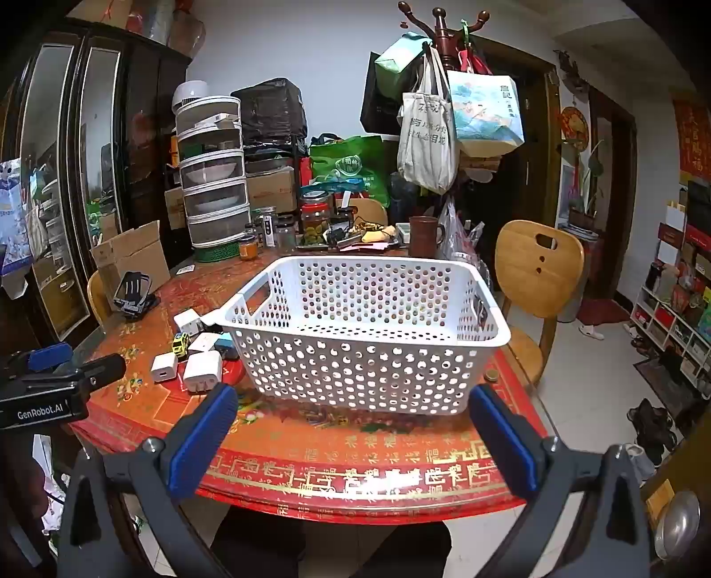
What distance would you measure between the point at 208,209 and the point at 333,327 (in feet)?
2.288

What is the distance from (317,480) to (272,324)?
0.239m

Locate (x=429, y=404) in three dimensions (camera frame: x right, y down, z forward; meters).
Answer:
(0.087, 0.109, 0.275)

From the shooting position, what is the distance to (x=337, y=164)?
49.26 inches

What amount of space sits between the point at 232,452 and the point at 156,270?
2.265 feet

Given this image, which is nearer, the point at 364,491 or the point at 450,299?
the point at 364,491

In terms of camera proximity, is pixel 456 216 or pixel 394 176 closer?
pixel 456 216

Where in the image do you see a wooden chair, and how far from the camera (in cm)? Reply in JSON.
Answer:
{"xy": [537, 267], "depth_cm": 89.7}

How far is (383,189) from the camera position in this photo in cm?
131.8

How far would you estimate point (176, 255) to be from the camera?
1335mm

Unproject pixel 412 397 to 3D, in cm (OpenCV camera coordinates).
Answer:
(6.5, 9.8, 27.0)

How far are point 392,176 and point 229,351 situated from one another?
1261 mm

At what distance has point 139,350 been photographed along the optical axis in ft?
1.418

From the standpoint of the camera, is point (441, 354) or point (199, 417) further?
point (441, 354)

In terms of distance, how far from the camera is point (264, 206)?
1.231 m

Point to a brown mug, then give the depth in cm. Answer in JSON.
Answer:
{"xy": [425, 235], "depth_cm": 76.7}

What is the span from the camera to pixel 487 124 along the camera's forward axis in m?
0.708

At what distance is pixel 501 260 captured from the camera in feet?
3.313

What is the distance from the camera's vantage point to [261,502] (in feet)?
0.706
